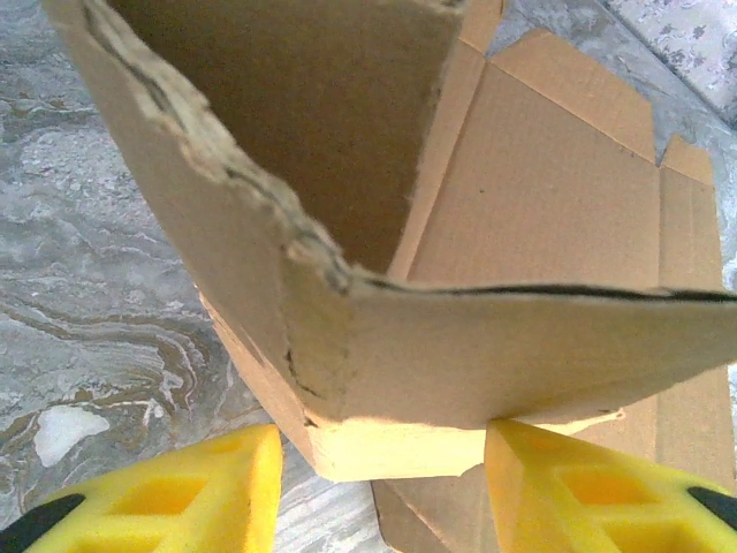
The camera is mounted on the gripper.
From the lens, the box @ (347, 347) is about 55 millimeters away.
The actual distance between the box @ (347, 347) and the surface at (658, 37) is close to 675 millimeters.
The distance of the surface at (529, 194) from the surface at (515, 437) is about 232 millimeters.
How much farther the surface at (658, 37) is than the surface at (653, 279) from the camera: 249 millimeters.
